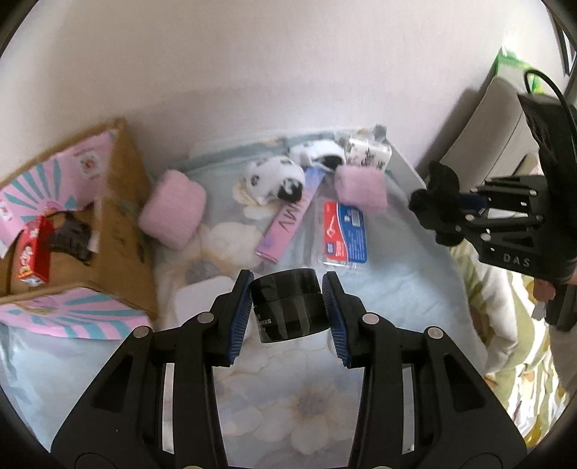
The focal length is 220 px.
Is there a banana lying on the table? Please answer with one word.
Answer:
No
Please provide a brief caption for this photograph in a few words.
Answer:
Robot grippers above a cluttered table
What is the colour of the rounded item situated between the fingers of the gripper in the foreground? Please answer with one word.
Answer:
Black
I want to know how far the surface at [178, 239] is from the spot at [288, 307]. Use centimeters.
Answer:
14.7 centimetres
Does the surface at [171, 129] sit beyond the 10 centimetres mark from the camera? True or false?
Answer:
true
